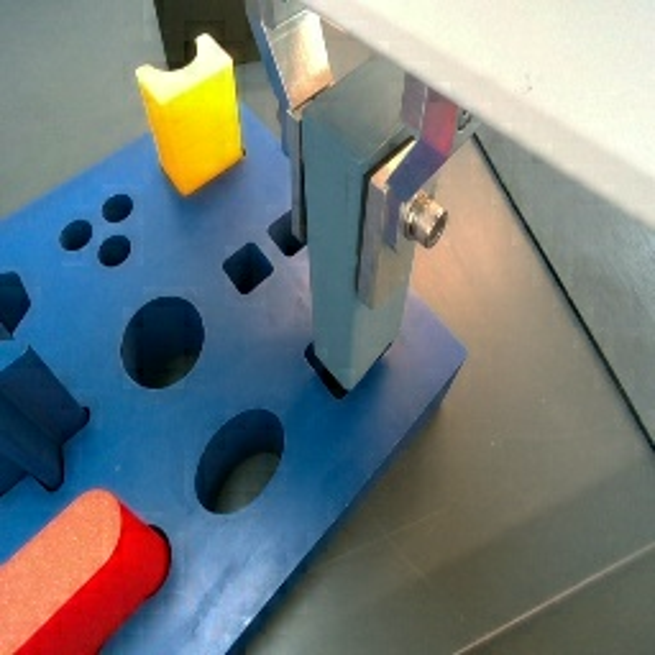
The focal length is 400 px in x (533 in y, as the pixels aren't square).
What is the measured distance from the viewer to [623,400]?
0.266 metres

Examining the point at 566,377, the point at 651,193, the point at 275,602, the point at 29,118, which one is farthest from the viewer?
the point at 29,118

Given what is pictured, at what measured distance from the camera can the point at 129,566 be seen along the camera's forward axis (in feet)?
0.447

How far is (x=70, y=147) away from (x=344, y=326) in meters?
0.305

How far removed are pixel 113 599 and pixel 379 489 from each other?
0.144m

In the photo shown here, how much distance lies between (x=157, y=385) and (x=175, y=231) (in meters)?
0.073

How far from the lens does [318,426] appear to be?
197 mm

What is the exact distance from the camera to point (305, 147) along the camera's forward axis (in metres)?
0.132

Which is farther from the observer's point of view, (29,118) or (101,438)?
(29,118)

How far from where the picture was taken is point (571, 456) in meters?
0.249

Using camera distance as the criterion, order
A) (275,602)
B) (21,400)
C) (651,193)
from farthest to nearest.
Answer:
(275,602) > (21,400) > (651,193)

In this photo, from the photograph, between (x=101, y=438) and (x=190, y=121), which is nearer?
(x=101, y=438)

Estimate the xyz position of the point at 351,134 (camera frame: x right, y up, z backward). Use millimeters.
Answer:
(10, 44, -121)

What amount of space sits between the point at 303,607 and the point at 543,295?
9.31 inches

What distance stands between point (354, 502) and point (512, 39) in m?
0.164

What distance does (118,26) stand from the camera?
0.416m

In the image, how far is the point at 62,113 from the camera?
1.173 feet

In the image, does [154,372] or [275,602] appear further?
[154,372]

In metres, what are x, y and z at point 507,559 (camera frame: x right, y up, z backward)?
(0.106, -0.097, -0.223)

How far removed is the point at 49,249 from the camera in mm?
233

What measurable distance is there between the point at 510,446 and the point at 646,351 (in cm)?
10.6

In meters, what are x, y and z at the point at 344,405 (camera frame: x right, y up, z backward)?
(0.012, -0.028, -0.203)

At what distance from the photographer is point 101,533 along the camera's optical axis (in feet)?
0.413
